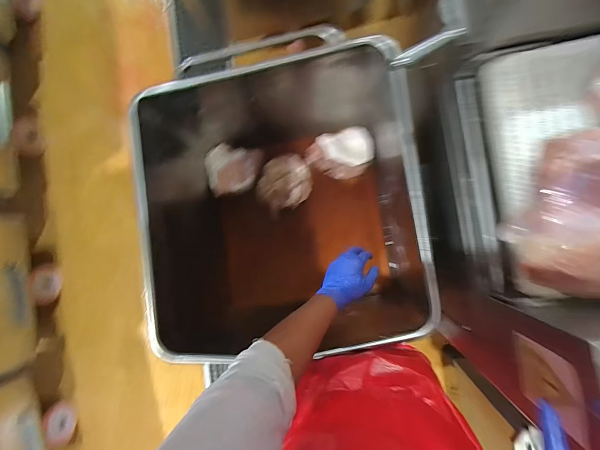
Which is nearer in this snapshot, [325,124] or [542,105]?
[542,105]

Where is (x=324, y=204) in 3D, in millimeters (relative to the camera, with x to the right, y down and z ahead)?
(91, -78, 1166)

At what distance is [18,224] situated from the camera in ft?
4.273

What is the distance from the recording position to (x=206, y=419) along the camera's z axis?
28.3 cm

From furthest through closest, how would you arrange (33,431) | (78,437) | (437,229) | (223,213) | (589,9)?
(78,437), (33,431), (223,213), (437,229), (589,9)

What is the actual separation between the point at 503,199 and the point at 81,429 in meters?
1.988

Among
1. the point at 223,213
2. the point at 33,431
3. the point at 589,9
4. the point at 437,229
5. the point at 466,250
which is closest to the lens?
the point at 589,9

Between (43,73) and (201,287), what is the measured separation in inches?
50.89

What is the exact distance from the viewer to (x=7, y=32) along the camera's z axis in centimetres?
124.4

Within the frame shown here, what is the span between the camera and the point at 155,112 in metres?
0.808

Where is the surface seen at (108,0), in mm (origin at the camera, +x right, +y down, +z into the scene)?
(-925, -1083, 1463)

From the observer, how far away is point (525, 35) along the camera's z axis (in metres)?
0.469

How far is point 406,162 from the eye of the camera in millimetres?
661

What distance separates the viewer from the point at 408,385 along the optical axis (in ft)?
1.603

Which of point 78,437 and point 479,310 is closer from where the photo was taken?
point 479,310

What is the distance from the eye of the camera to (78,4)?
4.648 ft

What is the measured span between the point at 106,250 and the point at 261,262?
103.0cm

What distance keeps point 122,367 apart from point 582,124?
1.803 m

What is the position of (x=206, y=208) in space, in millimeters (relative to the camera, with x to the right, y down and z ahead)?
(-314, -54, 1017)

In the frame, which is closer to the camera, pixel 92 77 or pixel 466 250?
pixel 466 250

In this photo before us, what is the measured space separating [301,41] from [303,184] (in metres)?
0.672

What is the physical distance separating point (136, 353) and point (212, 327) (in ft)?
2.455

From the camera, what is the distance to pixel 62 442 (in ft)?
4.609
